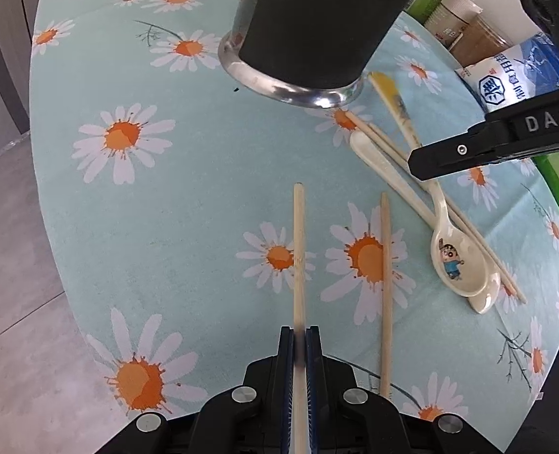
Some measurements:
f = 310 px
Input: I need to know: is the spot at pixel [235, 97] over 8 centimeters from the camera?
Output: Yes.
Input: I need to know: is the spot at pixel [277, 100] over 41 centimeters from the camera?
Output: No.
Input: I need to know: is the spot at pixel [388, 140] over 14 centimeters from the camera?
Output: Yes.
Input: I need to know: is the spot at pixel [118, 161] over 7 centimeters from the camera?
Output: Yes.
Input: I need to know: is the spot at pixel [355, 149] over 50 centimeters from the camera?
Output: No.
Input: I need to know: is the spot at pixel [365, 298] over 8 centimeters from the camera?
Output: Yes.
